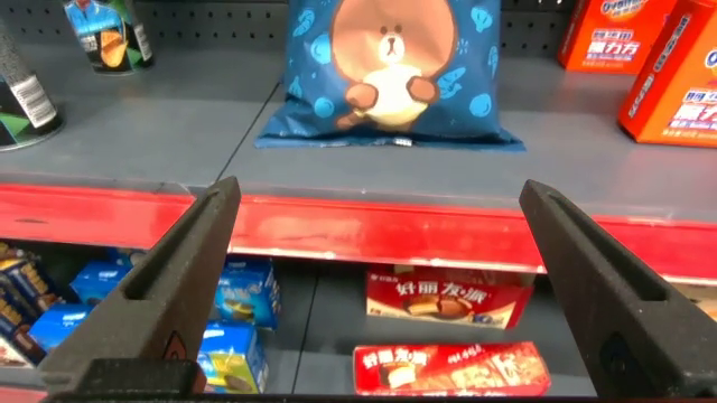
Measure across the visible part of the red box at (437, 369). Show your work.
Real size ≈ 24.9 cm
Endpoints: (354, 369), (546, 369)
Size in the image = 546 − 354 = 192 px
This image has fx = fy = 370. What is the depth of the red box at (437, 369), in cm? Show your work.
Depth = focal length × real size ÷ size in the image = 370 × 24.9 ÷ 192 = 48.0 cm
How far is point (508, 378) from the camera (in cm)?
46.2
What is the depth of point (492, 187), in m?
0.257
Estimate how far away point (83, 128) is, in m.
0.322
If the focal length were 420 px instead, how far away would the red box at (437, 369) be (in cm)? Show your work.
Depth = focal length × real size ÷ size in the image = 420 × 24.9 ÷ 192 = 54.5 cm
